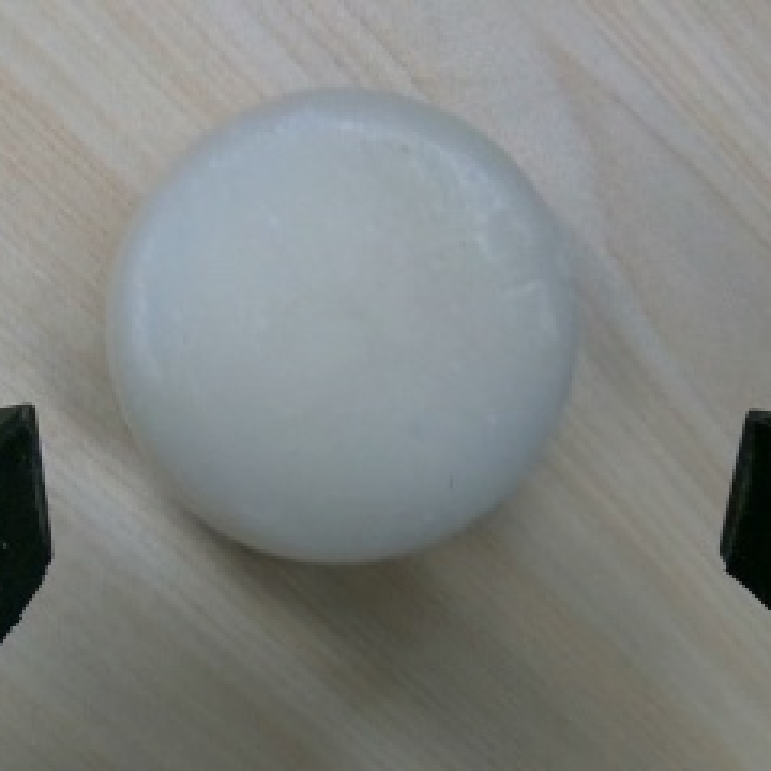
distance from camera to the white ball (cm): 9.1
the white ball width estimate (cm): 6.4
